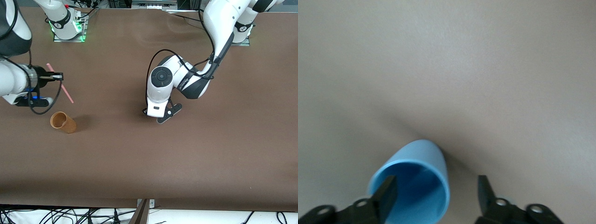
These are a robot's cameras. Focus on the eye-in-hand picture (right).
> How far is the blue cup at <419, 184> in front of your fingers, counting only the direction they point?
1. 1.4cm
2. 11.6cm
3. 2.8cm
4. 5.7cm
4.
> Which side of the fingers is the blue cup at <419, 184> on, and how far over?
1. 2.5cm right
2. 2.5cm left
2.
